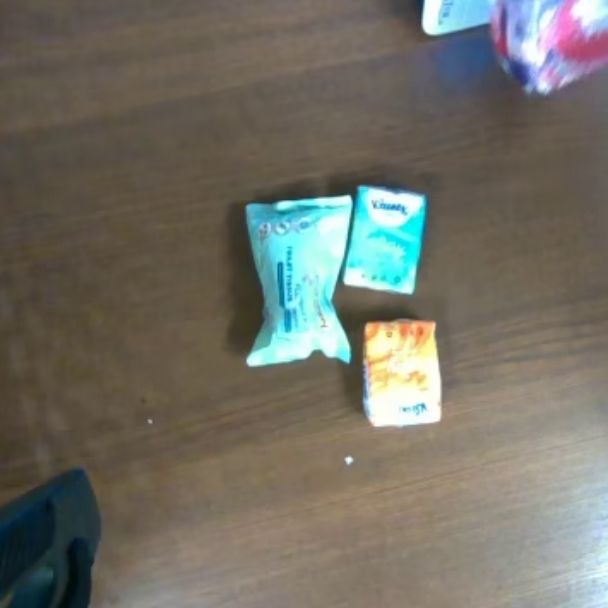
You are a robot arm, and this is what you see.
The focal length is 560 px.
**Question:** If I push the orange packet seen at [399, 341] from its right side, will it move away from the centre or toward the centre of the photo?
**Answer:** toward the centre

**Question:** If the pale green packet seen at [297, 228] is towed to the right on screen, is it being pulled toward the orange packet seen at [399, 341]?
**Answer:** yes

